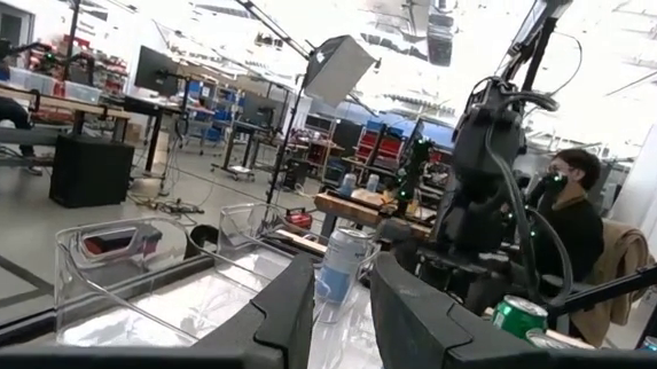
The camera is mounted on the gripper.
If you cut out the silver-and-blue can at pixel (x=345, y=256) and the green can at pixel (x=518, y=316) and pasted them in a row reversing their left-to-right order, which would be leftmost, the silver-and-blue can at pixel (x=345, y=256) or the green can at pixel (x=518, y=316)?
The green can
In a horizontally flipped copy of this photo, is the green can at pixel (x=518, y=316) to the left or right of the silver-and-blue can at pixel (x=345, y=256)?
Left
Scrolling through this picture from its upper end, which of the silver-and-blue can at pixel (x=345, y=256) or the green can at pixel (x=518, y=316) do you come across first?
The silver-and-blue can
